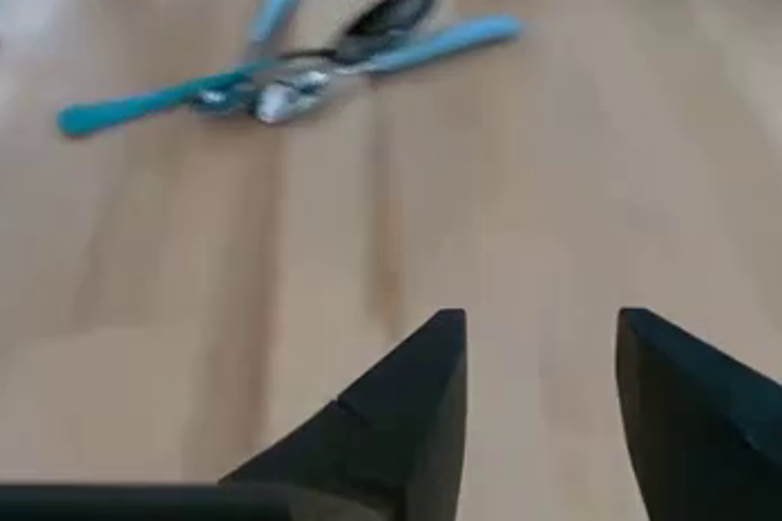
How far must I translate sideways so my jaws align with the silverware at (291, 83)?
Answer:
left 102 millimeters
